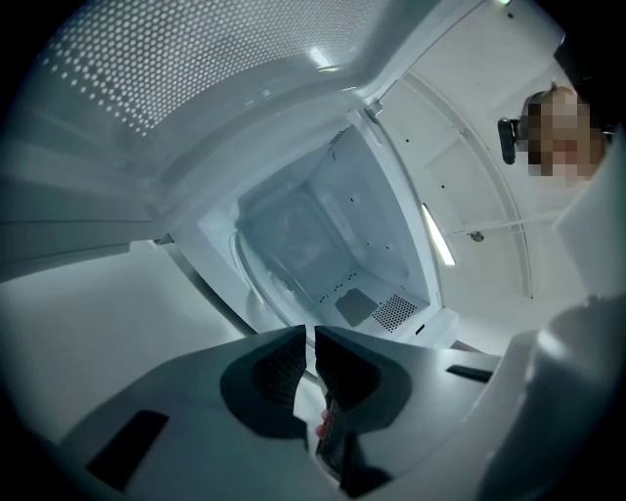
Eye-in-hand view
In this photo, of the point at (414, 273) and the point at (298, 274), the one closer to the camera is the point at (414, 273).
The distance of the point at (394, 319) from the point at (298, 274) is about 25.7 cm.
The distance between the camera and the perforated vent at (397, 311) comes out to 23.1 cm.
